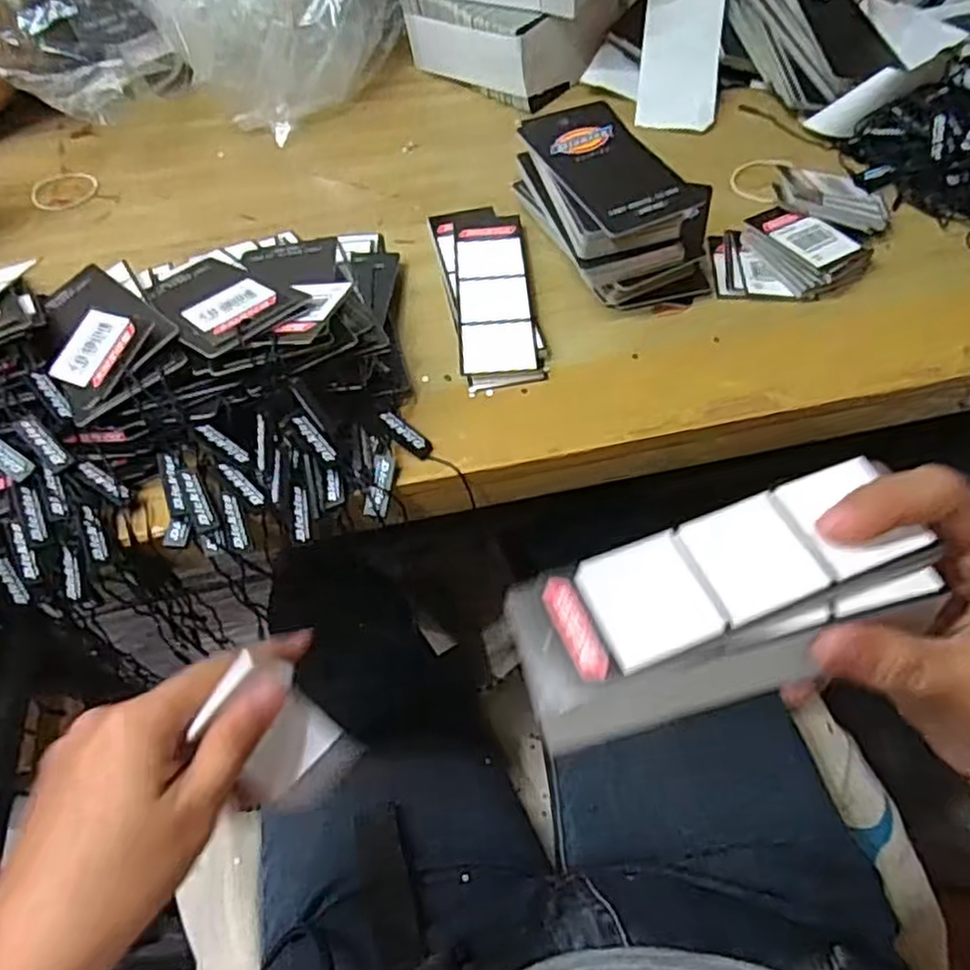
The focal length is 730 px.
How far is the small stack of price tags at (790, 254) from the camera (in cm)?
37.8
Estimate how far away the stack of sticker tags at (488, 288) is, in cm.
38.2
